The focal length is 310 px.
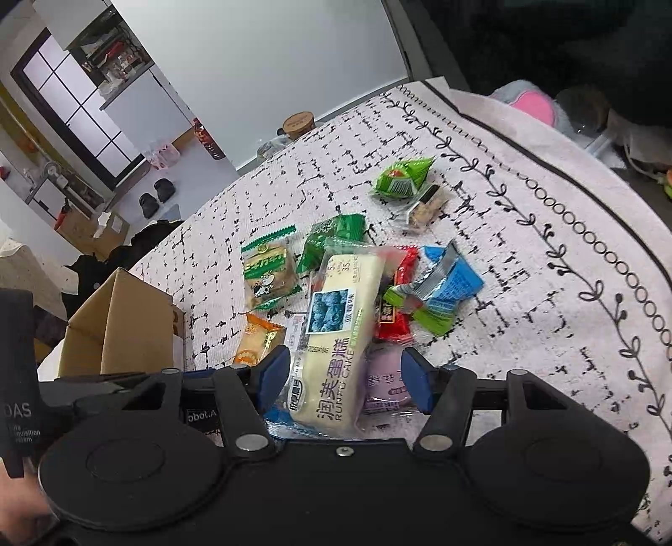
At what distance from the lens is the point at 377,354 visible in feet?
0.66

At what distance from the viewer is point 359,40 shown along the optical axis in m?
1.06

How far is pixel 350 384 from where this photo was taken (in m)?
0.17

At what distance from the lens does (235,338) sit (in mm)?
283

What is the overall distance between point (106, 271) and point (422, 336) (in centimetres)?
157.9

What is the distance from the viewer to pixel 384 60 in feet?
3.79

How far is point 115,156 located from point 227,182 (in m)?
2.02

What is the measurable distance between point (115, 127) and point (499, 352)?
3275 mm

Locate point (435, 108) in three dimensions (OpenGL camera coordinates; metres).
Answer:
(0.110, 0.205, -0.332)

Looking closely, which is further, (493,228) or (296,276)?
(296,276)

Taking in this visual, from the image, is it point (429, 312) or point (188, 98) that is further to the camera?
point (188, 98)

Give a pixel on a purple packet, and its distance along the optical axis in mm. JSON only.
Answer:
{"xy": [384, 387], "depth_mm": 183}

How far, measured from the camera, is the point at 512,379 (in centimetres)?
8.0

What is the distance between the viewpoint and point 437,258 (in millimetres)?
192

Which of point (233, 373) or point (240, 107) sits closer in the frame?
point (233, 373)

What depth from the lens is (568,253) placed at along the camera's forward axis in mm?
178

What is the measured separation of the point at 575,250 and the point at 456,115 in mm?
220

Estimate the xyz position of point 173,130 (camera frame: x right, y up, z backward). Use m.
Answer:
(-1.354, 1.154, -2.016)
